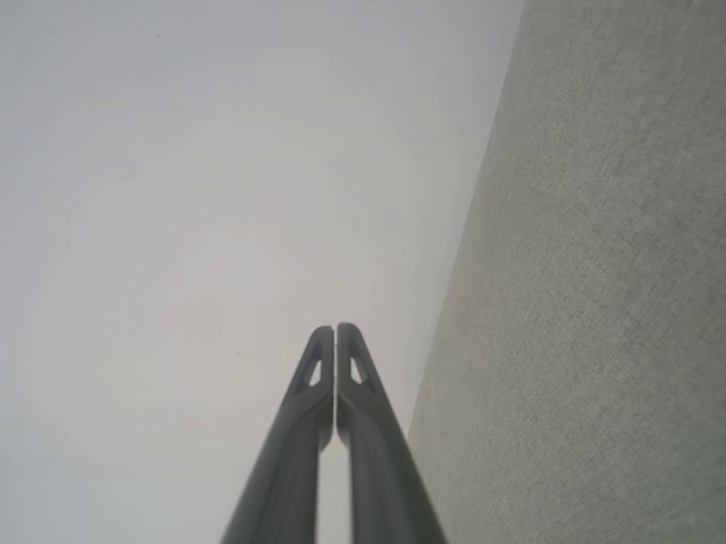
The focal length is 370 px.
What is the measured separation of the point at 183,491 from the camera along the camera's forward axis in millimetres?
822

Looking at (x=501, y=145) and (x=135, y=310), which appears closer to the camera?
(x=501, y=145)

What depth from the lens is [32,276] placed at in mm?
578

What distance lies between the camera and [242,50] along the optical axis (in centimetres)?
46.3

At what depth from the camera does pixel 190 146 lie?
51.7 centimetres

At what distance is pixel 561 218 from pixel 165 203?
52.7 centimetres

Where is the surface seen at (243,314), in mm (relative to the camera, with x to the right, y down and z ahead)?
(-208, 75, 636)

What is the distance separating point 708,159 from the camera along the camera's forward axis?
14.2 centimetres

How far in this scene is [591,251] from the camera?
0.202 meters

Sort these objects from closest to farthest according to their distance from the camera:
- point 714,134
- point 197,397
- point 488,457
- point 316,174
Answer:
point 714,134
point 488,457
point 316,174
point 197,397

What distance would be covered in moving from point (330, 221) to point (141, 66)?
13.21 inches

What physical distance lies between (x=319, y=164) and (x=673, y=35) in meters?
0.441

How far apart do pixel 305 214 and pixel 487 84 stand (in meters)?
0.308

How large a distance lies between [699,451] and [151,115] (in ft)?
2.001

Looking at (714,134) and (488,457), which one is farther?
(488,457)

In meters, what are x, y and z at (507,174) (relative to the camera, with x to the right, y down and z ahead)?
(0.113, -0.076, 0.304)

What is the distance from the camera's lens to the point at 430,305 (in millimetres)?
695

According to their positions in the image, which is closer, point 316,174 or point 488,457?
point 488,457

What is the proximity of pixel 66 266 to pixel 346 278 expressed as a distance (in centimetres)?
47.6

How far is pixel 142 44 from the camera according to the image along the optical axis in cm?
44.7

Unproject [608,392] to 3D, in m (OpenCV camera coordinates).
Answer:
(0.118, 0.058, 0.189)

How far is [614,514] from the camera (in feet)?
0.604

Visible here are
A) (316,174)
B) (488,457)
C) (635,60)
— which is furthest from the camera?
(316,174)
